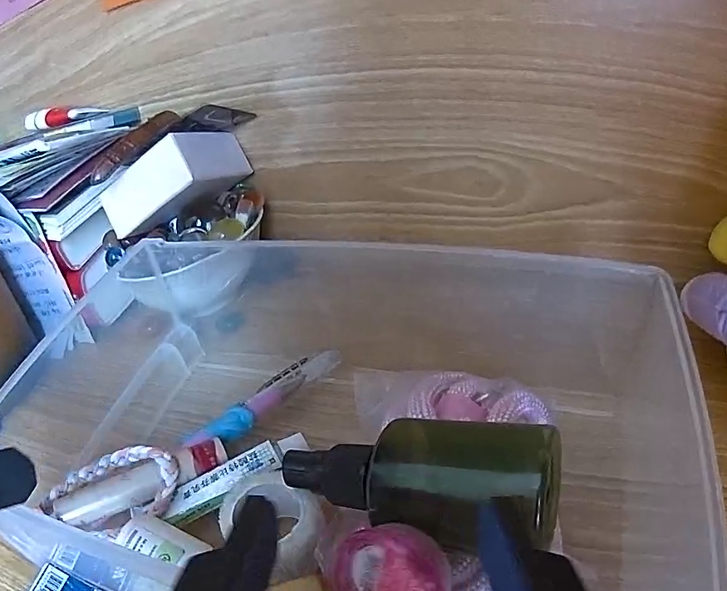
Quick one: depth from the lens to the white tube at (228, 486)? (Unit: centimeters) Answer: 19.4 cm.
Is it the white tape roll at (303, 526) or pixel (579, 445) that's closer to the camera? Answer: The white tape roll at (303, 526).
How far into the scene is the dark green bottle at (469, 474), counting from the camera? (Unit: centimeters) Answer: 13.1 cm.
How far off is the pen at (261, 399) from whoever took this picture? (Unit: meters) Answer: 0.238 m.
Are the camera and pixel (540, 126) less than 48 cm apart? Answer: Yes.
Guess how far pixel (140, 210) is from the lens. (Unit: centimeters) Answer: 29.0 cm.
